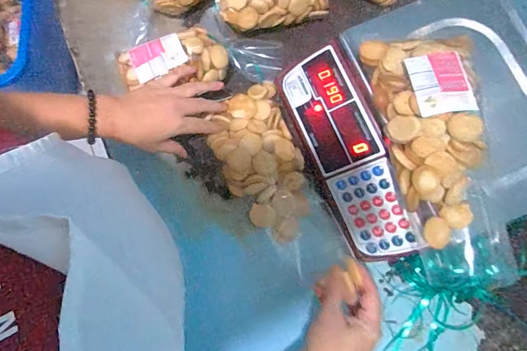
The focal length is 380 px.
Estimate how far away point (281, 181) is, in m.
0.516
